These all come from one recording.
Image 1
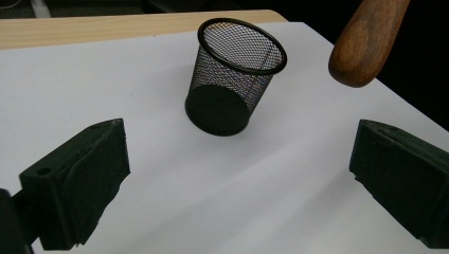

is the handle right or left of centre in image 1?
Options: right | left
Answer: right
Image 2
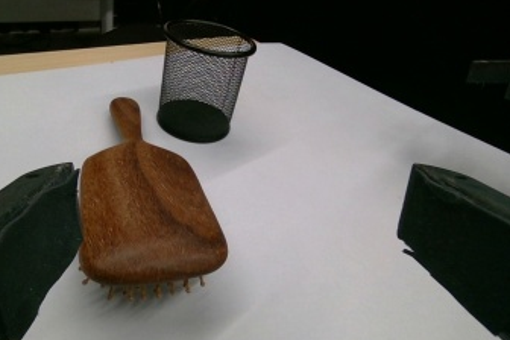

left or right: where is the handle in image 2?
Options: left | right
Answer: left
